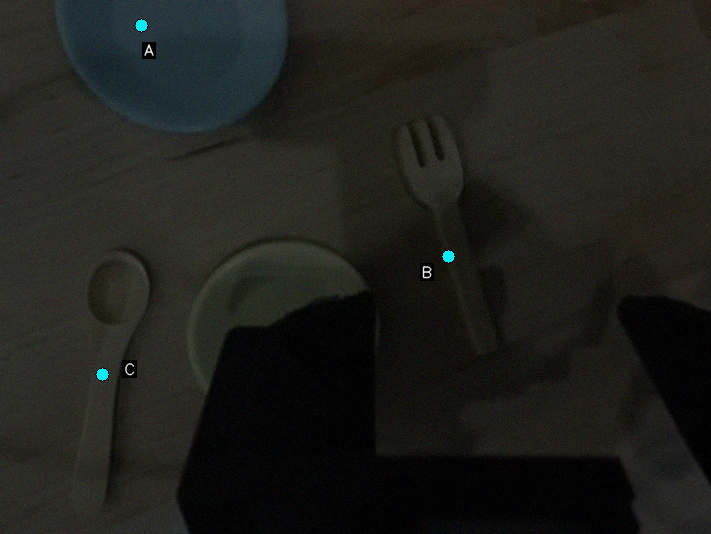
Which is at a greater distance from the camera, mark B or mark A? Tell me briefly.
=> Probably mark B.
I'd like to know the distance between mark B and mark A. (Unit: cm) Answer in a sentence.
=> It comes to 15cm.
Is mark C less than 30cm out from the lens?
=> yes
